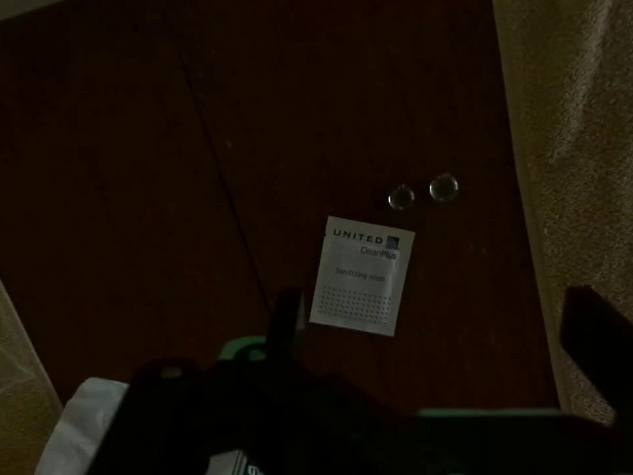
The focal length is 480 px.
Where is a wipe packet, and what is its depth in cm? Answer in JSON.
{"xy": [361, 276], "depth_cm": 35.6}
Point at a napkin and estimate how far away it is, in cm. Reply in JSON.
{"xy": [83, 423], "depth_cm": 34.4}
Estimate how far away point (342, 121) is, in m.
0.342
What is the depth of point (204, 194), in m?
0.347
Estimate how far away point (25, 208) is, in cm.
34.3
